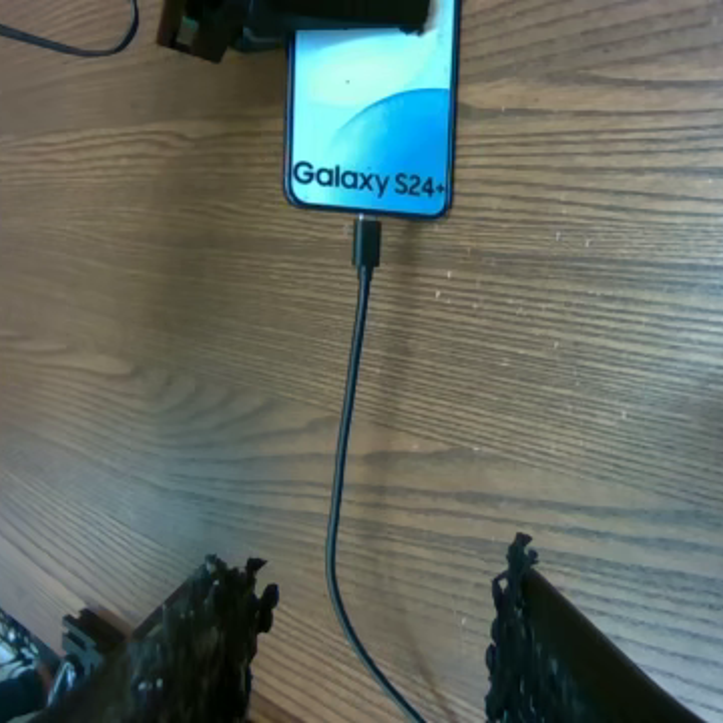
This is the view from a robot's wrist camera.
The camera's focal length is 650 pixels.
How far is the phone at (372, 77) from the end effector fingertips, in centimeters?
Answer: Right now, the phone at (372, 77) is 25.5 cm from the gripper tips.
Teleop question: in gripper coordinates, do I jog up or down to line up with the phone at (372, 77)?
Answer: In the gripper's frame, pointing straight at the phone at (372, 77) requires the gripper to move up.
